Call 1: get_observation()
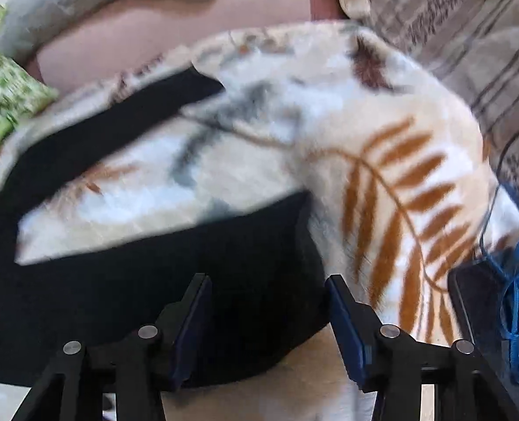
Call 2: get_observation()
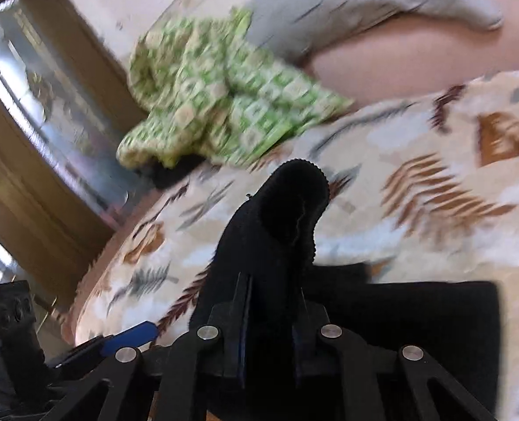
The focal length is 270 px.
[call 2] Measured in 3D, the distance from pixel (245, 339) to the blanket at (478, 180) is 31 centimetres.
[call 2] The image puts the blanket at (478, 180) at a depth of 23 centimetres.
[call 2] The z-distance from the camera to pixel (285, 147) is 53 centimetres.
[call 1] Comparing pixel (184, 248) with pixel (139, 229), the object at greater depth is pixel (139, 229).
